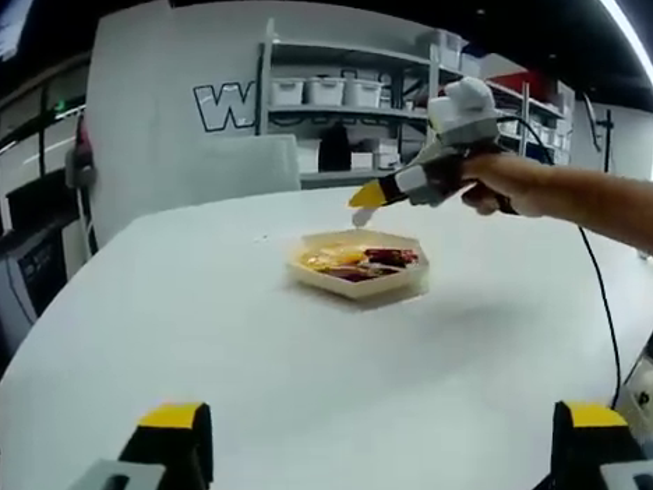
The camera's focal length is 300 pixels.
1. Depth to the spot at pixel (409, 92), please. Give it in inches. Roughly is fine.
Close to 112 inches.
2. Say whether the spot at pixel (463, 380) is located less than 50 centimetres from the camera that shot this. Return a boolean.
true
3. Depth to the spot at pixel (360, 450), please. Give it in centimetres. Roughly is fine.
I'd say 17 centimetres.
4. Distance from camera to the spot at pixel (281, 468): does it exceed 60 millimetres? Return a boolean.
true
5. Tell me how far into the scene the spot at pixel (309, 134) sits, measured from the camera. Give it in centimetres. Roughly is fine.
Roughly 265 centimetres.
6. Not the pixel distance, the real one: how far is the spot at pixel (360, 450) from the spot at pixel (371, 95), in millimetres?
The distance is about 2550 millimetres.
